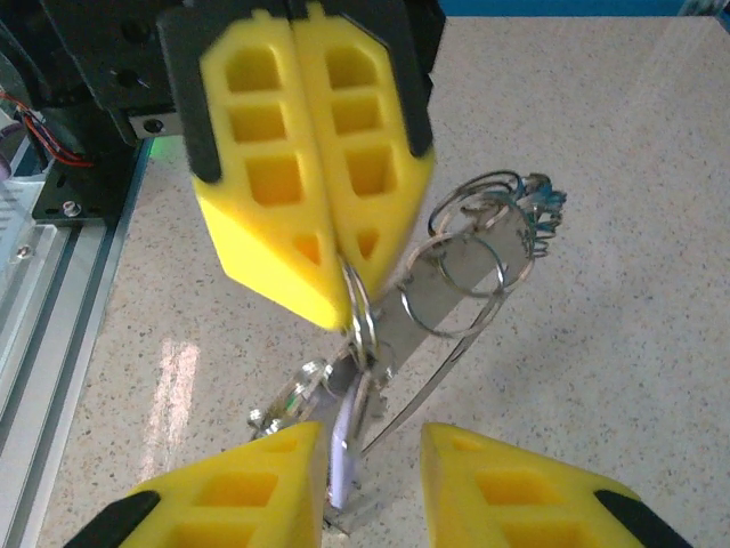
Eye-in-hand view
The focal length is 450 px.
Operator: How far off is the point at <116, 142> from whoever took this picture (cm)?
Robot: 40.3
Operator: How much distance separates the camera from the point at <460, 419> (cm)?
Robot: 30.5
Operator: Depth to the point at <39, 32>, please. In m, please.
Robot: 0.309
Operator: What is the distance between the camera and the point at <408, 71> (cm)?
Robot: 9.7
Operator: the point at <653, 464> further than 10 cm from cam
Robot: Yes.
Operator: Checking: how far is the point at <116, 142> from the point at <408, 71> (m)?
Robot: 0.394
